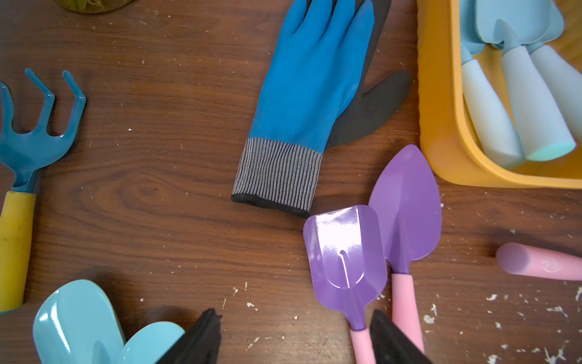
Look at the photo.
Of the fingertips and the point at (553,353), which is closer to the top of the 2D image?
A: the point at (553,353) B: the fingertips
B: the fingertips
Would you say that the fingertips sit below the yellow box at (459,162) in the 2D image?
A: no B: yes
B: yes
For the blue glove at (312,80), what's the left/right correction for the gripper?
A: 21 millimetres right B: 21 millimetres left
A: 21 millimetres right
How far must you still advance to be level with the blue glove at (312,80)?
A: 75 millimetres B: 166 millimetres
B: 166 millimetres
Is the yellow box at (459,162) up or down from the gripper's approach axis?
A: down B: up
B: up
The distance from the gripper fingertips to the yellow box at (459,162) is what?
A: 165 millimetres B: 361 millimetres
A: 165 millimetres
